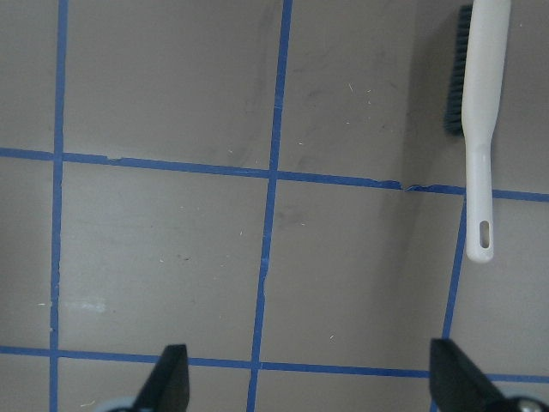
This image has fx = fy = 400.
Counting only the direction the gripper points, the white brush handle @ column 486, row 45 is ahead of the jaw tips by 26cm.
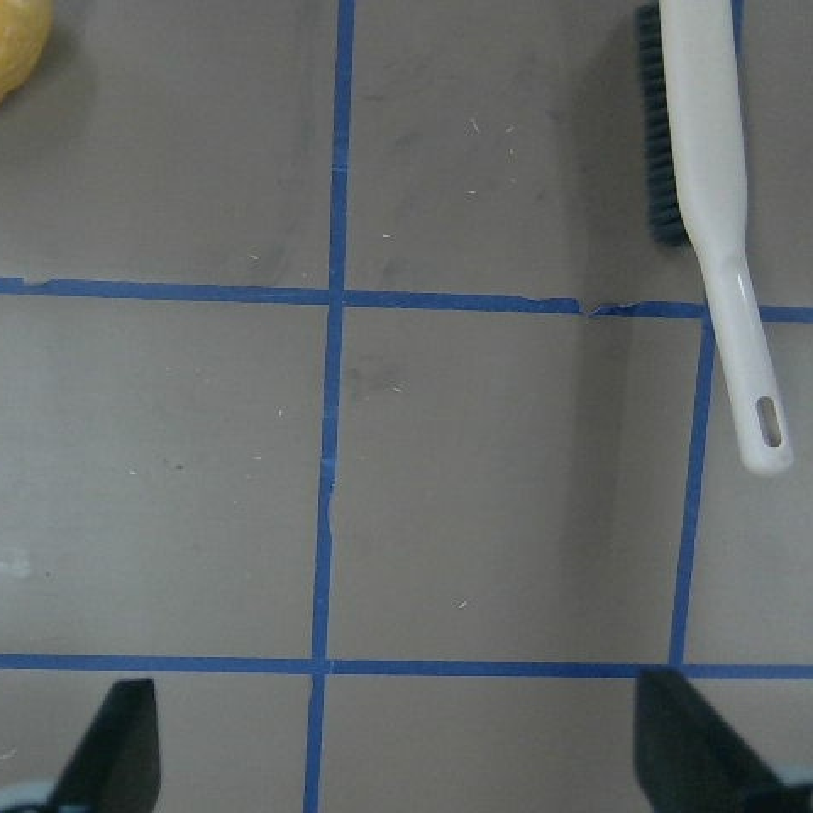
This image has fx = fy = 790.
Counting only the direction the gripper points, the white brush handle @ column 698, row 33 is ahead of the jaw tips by 29cm.
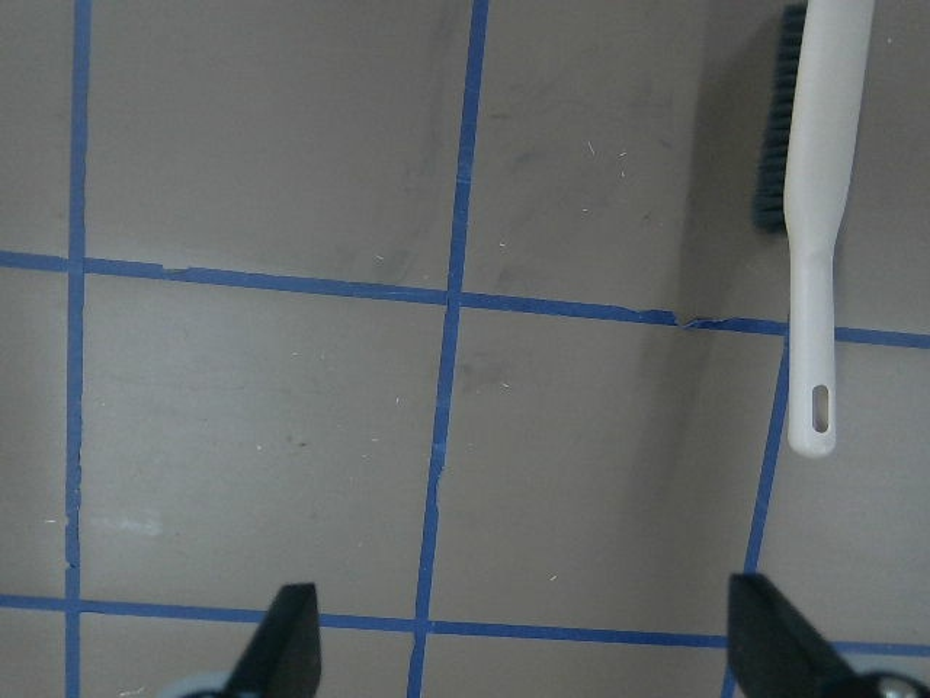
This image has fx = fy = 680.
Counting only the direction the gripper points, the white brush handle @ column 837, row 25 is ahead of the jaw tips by 25cm.
